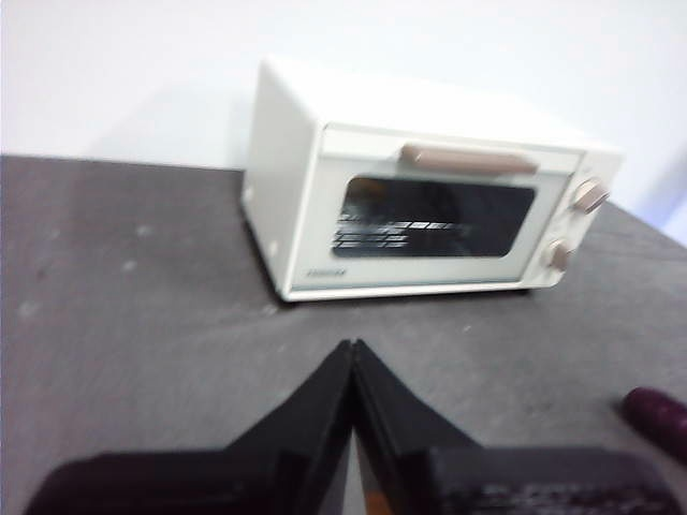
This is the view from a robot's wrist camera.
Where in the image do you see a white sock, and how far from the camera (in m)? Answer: I can't answer that: there isn't a white sock in the photo.
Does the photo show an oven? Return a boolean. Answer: True
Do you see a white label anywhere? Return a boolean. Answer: False
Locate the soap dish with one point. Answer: No soap dish in view, so I can't say.
